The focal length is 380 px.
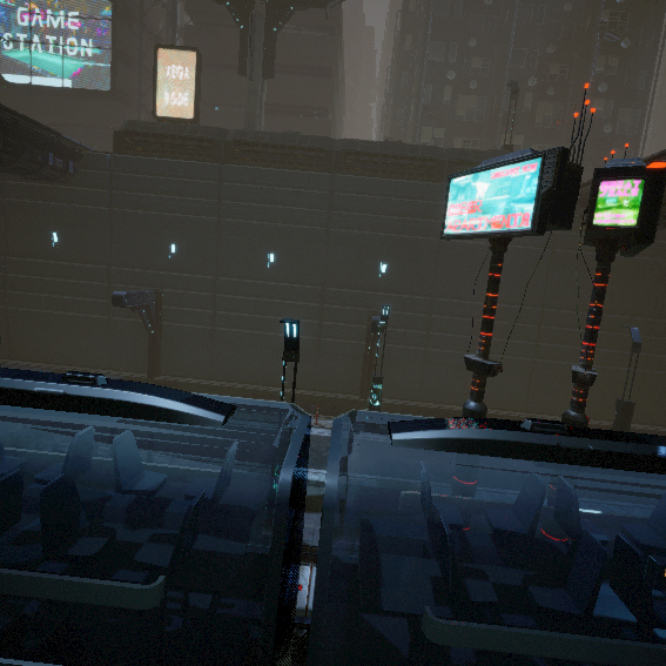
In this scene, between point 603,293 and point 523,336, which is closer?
point 603,293

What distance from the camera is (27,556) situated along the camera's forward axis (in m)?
4.38

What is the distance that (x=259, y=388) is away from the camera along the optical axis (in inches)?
836

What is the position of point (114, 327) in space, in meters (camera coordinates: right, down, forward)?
(-12.38, -0.36, 21.55)

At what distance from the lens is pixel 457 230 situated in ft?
28.9

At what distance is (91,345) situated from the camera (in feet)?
72.2

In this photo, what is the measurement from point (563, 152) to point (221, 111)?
30003 millimetres

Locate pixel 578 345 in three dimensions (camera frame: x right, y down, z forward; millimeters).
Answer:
(13579, 689, 20543)

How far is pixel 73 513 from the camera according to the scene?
4.35 metres

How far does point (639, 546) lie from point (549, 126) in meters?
33.6

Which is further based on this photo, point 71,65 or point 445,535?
point 71,65

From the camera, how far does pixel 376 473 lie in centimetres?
1314

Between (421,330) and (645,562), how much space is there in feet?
57.0

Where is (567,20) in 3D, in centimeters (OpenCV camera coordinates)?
(1794, -2386, 2784)

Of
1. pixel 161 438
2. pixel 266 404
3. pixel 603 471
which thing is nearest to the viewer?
pixel 603 471

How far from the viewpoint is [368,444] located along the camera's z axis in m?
15.4

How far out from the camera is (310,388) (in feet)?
71.2

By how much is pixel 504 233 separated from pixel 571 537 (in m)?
5.48

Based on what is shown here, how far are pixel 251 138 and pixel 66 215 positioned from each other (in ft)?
36.2

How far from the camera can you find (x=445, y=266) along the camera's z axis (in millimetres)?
20271

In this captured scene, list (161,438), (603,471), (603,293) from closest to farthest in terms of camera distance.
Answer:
(603,471) → (603,293) → (161,438)

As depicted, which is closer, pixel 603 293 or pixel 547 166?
pixel 547 166

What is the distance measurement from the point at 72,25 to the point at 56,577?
40315 mm
